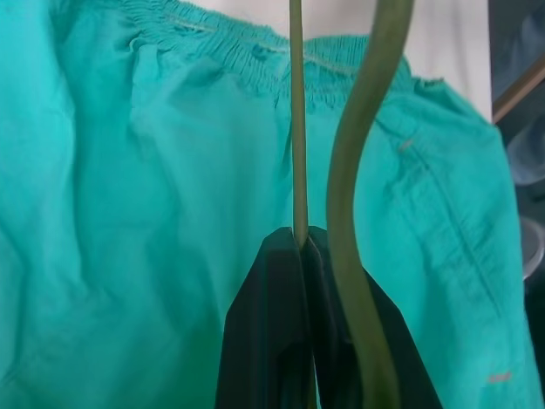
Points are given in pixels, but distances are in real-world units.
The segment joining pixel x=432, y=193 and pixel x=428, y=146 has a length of 1.2 in.
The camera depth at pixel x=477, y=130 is 7.7 in.
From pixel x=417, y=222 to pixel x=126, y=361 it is 5.7 in.
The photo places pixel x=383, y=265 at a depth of 6.5 in.
